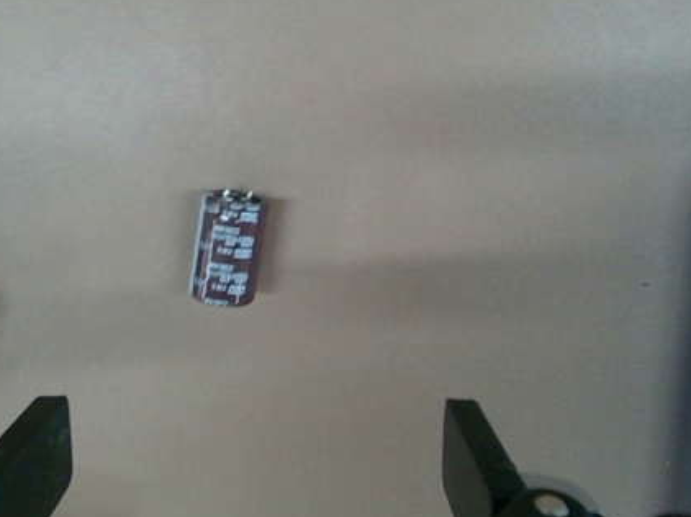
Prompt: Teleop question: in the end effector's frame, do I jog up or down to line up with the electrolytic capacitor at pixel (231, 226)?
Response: up

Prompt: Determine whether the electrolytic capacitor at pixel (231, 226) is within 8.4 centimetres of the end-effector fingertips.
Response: no

